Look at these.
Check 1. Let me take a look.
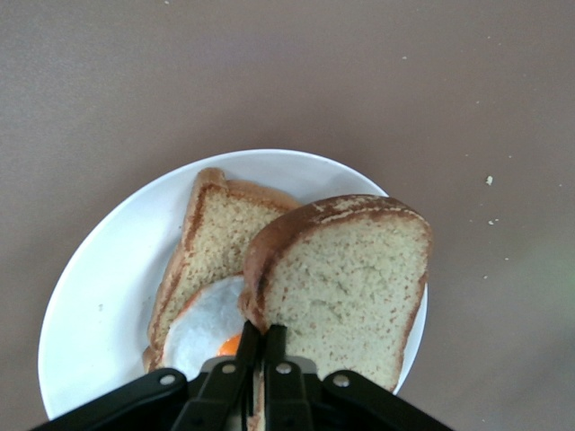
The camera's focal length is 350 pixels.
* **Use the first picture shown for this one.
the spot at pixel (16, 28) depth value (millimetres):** 155
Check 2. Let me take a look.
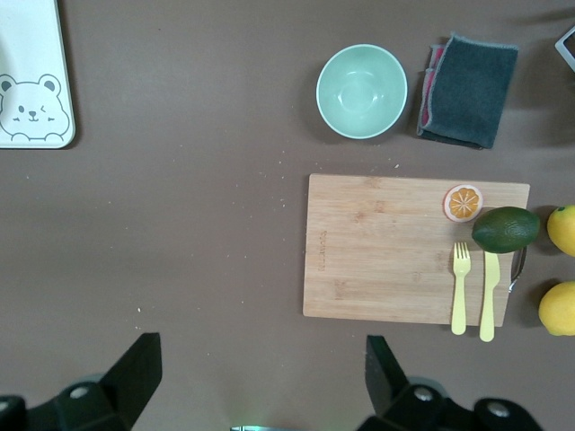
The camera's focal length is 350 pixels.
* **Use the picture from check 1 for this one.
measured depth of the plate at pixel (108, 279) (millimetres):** 165
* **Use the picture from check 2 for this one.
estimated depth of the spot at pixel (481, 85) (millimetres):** 481
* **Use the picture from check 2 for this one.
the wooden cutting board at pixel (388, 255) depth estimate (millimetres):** 546
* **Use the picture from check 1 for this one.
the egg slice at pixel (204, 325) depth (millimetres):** 175
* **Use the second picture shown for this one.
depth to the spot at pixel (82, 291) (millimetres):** 613
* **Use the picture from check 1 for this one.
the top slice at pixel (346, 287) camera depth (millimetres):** 158
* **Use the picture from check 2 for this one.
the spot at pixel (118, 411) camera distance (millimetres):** 113
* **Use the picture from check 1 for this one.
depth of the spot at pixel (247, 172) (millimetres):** 172
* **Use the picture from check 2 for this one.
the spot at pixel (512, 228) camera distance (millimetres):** 467
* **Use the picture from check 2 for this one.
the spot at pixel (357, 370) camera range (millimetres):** 614
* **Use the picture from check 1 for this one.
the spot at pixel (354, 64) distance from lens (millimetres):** 212
